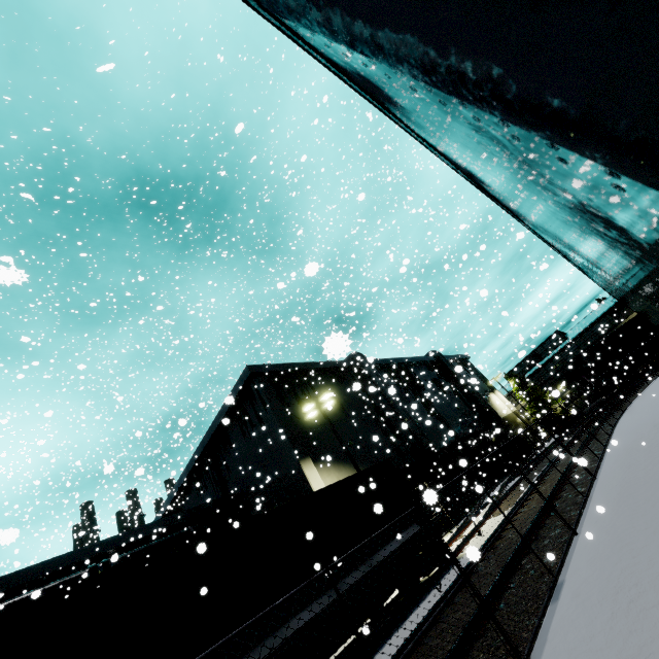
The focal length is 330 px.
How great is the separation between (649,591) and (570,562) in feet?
6.32

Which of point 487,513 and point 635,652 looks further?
point 487,513

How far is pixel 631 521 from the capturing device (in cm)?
603

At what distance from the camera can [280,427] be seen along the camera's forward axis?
22.1 m

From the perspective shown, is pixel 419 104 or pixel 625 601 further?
pixel 625 601

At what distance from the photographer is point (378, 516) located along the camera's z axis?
11.4m

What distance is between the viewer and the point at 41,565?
18.2 m

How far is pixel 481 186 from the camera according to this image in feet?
8.91

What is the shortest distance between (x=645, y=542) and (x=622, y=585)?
1155mm

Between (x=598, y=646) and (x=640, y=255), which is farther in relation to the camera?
(x=598, y=646)

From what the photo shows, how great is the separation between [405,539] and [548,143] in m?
12.9

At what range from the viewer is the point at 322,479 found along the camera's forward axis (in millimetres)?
21281

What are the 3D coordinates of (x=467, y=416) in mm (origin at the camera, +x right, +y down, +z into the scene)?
(16576, 10414, 39438)

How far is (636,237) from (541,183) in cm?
31

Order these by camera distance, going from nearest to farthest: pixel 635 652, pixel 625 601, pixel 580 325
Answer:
pixel 635 652 → pixel 625 601 → pixel 580 325

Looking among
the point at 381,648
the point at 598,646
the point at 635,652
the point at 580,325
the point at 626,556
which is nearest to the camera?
the point at 635,652

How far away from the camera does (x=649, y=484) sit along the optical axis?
24.2 ft

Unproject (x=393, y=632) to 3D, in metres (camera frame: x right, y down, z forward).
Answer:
(1.69, 7.95, 8.64)

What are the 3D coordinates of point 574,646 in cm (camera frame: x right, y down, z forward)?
(310, 402, 418)

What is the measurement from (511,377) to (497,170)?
54.6m

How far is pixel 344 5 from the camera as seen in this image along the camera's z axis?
2.60 feet

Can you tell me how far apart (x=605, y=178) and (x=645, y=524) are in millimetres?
8098

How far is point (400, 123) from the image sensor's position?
1.92 metres
